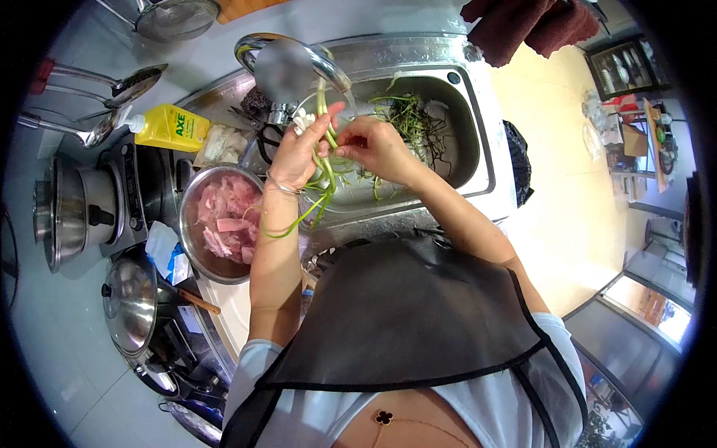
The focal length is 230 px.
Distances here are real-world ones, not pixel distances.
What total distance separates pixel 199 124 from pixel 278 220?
0.37 metres

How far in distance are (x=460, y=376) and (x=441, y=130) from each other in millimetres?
658

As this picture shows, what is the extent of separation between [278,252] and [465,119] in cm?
54.6

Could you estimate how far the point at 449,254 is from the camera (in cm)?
30.2

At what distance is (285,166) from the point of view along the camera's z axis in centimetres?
27.7

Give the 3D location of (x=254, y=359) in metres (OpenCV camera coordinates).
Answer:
(-0.112, 0.149, 0.215)

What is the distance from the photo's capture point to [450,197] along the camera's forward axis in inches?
10.67

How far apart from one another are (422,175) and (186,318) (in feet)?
2.51

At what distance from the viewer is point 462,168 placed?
1.895 feet

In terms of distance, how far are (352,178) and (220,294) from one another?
0.56 meters

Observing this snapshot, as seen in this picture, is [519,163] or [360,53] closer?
[360,53]

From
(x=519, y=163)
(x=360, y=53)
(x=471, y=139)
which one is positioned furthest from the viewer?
(x=519, y=163)

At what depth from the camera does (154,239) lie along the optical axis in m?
0.45

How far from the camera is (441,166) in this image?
633 mm

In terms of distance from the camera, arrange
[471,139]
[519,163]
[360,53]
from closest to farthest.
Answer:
[360,53], [471,139], [519,163]

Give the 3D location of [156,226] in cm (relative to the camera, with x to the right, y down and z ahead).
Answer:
(-54.4, -0.9, 46.8)

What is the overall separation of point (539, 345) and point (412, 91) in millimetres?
671

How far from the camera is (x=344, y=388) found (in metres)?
0.16

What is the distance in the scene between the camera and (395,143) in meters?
0.26

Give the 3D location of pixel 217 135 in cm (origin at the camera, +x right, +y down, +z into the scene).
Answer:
(-32.1, -22.5, 44.8)

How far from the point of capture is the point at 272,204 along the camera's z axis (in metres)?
0.29
